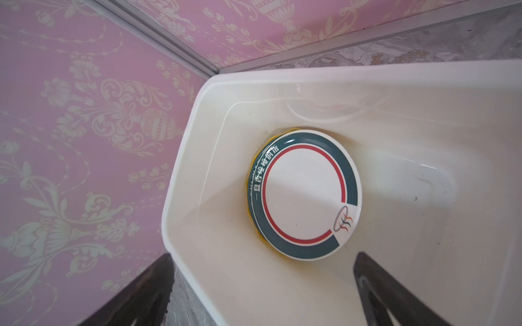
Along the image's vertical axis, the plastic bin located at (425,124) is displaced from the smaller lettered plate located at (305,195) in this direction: up.
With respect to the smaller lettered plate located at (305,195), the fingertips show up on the left side of the frame.
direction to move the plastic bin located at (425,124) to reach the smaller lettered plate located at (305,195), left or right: left
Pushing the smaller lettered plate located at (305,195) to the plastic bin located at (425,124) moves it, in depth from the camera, closer
